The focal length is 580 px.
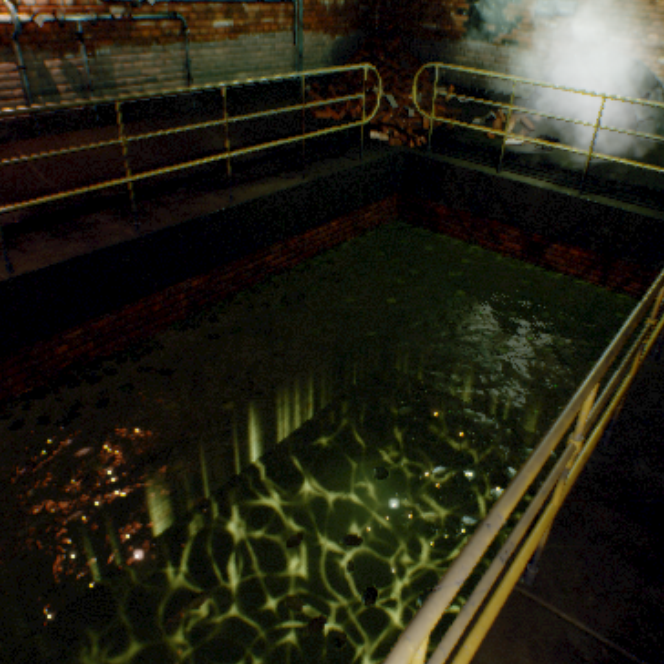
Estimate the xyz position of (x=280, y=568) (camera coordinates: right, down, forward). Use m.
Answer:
(-0.69, 3.38, 8.49)

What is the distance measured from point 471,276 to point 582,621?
23.8 ft

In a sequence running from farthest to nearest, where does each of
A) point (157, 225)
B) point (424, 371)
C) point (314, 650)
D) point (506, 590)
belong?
point (424, 371) > point (314, 650) > point (157, 225) > point (506, 590)

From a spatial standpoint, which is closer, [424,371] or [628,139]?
[628,139]

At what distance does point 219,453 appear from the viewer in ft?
28.2

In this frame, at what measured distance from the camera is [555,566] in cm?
288

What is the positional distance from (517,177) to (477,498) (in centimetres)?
521

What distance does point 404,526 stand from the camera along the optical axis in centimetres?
929

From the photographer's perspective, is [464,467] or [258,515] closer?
[258,515]

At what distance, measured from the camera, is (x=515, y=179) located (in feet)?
27.0

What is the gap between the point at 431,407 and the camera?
1084 centimetres

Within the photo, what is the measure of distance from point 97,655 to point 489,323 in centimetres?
710

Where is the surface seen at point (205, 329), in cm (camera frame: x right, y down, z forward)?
(-152, -3, 744)

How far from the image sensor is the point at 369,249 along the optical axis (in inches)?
382

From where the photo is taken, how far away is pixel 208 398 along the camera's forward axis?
7971 mm

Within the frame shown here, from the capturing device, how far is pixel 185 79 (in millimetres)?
8529

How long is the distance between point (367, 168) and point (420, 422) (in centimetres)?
474

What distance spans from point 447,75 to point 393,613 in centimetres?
913

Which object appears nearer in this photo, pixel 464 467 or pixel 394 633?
pixel 394 633

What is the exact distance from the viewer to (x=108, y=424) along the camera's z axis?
22.4 ft

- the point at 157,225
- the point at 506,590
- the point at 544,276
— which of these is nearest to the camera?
the point at 506,590

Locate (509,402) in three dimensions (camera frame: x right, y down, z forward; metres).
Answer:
(3.16, 1.23, 9.96)

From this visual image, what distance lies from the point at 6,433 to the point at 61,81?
418 centimetres
